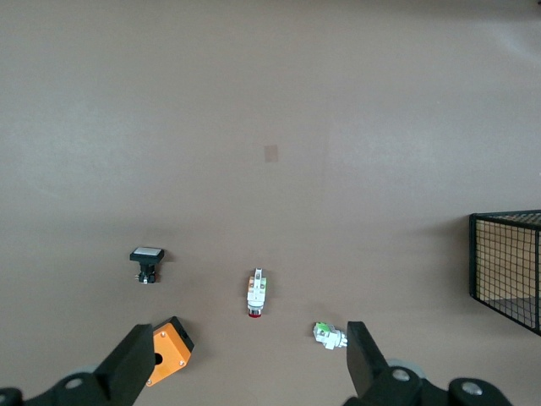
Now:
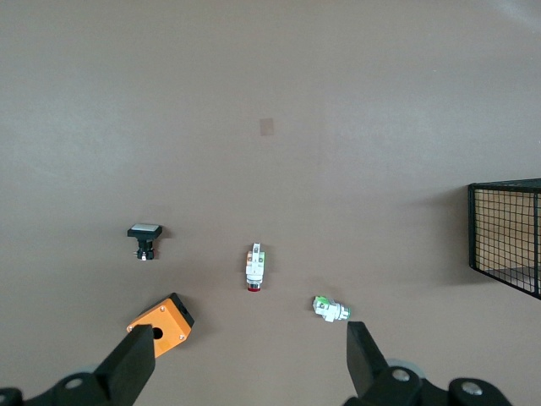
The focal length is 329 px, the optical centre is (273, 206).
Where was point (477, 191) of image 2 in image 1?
[478, 222]
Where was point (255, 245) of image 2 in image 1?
[257, 271]
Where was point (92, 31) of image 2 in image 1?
[101, 57]
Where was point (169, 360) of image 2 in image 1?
[168, 386]
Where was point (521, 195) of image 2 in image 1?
[523, 231]
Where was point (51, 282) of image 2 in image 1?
[52, 304]
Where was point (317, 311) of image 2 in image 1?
[317, 338]
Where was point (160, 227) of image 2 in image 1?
[162, 250]
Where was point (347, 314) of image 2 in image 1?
[347, 341]
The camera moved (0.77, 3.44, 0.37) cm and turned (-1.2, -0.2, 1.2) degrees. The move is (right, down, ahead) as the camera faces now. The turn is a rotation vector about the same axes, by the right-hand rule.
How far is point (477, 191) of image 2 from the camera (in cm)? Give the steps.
Match in image 1: (478, 222)
Lens distortion: small
Corrected for the turn = (478, 222) rotated by (1.2, 0.2, -1.2) degrees = (480, 211)
Parallax in y = 211 − 191 = 20 px
Pixels from centre = 211 − 206 = 5 px
Depth = (focal length × move down − pixels from centre × move ahead) ÷ parallax = (329 × 3.44 − 5 × 0.37) ÷ 20 = (1131.76 − 1.85) ÷ 20 = 1129.91 ÷ 20 = 56.5 cm
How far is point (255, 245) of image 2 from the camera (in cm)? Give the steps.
Match in image 1: (257, 271)
Lens distortion: small
Corrected for the turn = (257, 271) rotated by (1.2, 0.2, -1.2) degrees = (259, 264)
Parallax in y = 264 − 245 = 19 px
Pixels from centre = 264 − 206 = 58 px
Depth = (focal length × move down − pixels from centre × move ahead) ÷ parallax = (329 × 3.44 − 58 × 0.37) ÷ 19 = (1131.76 − 21.46) ÷ 19 = 1110.3 ÷ 19 = 58.4 cm
